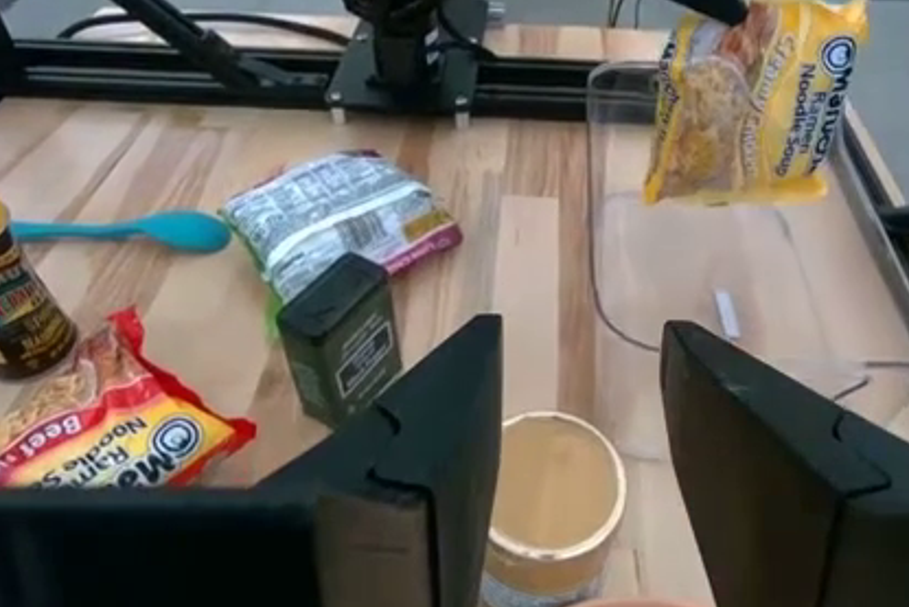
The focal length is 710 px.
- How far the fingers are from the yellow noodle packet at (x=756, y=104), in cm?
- 31.1 centimetres
